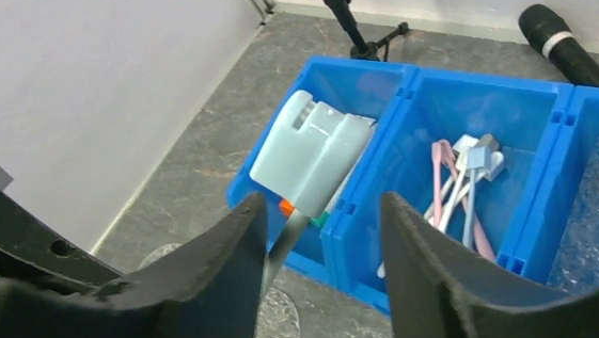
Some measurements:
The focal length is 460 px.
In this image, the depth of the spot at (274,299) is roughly 553 mm.
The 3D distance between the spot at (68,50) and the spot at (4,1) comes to 102 mm.
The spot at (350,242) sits 432 mm from the camera.
